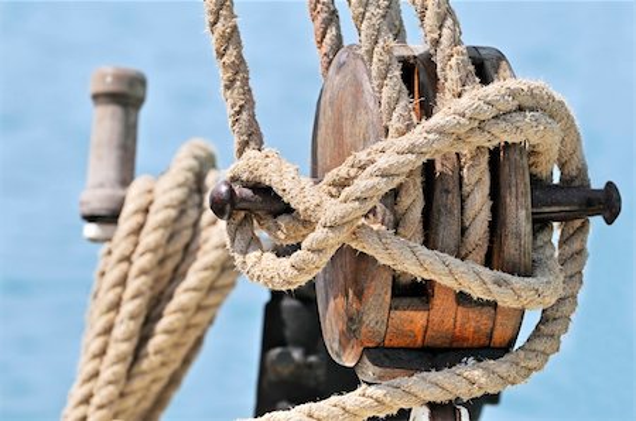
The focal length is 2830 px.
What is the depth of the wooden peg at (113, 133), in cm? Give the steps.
Opposite edges: (119, 67), (107, 216)
Actual size ~ 10.6 cm
Size in pixels = sqrt((119 - 107)**2 + (216 - 67)**2) = 149 px
Depth = focal length * actual size / size in pixels = 2830 * 10.6 / 149 = 201.3 cm
